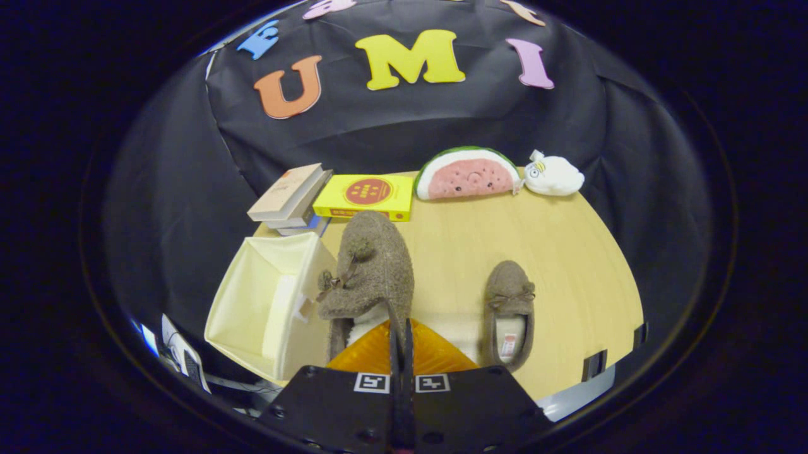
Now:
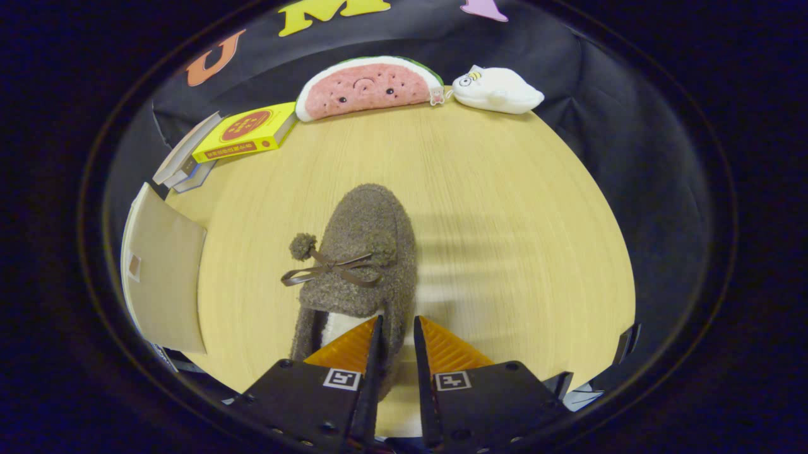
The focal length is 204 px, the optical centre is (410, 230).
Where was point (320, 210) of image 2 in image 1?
[473, 274]
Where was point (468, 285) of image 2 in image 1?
[555, 307]
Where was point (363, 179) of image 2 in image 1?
[493, 254]
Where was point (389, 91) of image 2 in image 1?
[489, 184]
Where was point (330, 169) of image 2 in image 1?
[468, 246]
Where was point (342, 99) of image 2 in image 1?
[458, 188]
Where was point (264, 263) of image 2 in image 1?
[440, 307]
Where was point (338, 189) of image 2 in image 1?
[480, 261]
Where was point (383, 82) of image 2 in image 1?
[486, 177]
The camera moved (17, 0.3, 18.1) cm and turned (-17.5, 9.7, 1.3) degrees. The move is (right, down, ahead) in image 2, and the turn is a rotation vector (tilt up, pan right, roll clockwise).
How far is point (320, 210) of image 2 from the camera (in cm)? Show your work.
Same point in image 1: (473, 274)
Lens distortion: too large to triangulate
Estimated depth ≈ 23.1 cm
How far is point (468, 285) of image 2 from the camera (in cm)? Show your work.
Same point in image 1: (555, 307)
Lens distortion: too large to triangulate
Estimated depth ≈ 18.0 cm
